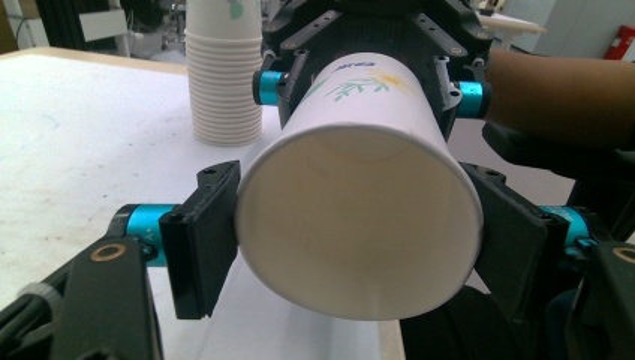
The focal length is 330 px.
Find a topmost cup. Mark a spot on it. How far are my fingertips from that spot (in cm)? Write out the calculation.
Where the fingertips would meet: at (345, 201), depth ≈ 11.4 cm
Topmost cup: at (220, 18), depth ≈ 26.8 cm
Ahead = object depth − fingertip depth = 26.8 − 11.4 = 15.4 cm
Right of the fingertips ≈ -9.0 cm
Down from the fingertips ≈ -14.1 cm
Straight-line distance = √(ahead² + right² + down²) = √(15.4² + (-9.0)² + (-14.1)²) = 22.7 cm
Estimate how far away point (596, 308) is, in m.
0.060
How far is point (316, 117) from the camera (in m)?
0.075
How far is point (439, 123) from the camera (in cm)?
12.7
